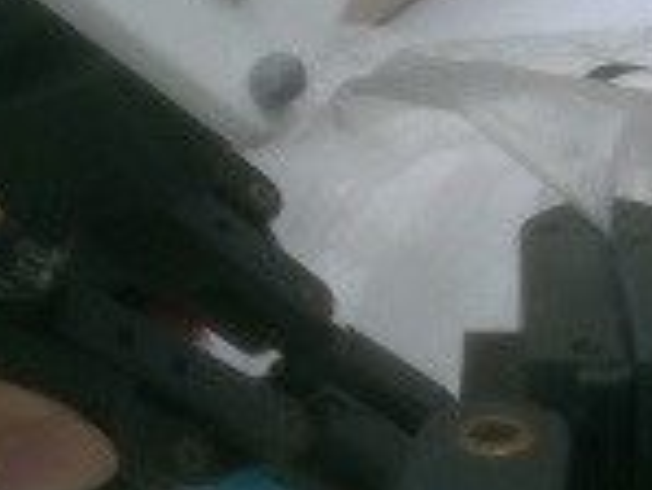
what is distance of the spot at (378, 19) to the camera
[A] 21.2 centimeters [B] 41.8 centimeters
[B]

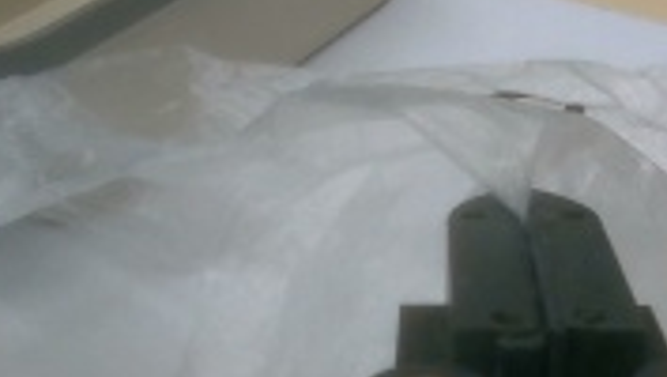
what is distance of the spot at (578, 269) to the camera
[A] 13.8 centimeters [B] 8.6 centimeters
[B]

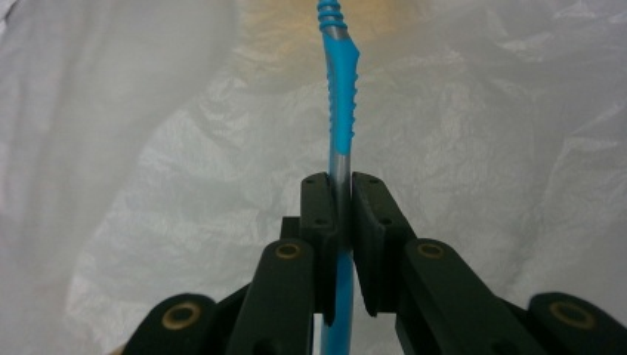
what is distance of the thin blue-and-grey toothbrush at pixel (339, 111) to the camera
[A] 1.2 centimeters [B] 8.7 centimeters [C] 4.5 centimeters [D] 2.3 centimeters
[B]

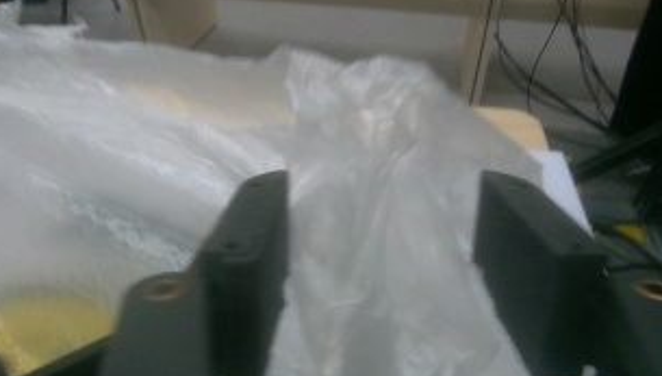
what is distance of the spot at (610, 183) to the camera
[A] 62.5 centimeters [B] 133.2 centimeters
[B]

